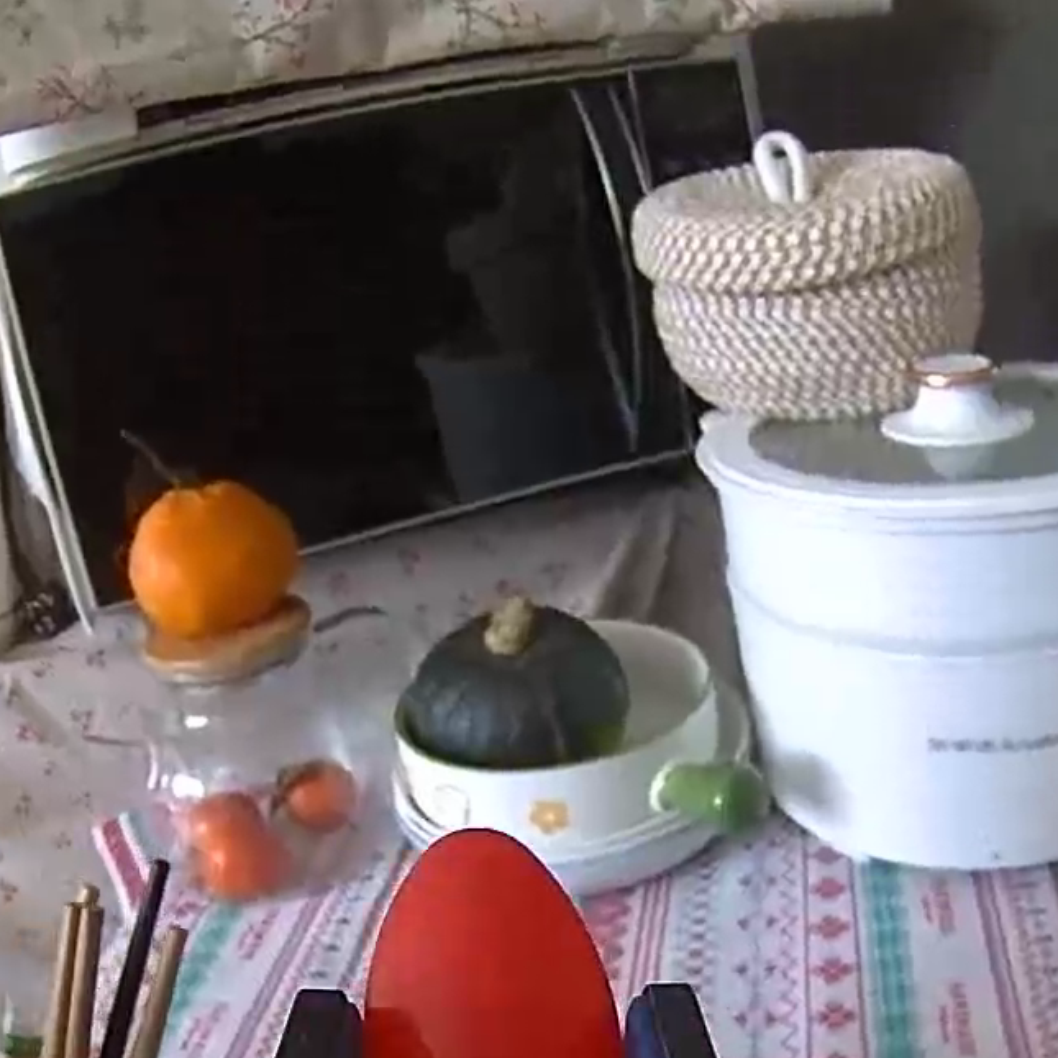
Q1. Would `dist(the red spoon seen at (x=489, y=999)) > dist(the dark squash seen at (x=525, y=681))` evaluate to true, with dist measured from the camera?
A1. no

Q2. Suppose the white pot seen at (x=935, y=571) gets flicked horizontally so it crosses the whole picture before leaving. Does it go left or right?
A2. left

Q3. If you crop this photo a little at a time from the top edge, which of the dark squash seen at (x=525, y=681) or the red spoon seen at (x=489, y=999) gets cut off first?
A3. the dark squash

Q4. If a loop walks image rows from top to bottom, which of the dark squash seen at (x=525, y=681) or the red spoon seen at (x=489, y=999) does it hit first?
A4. the dark squash

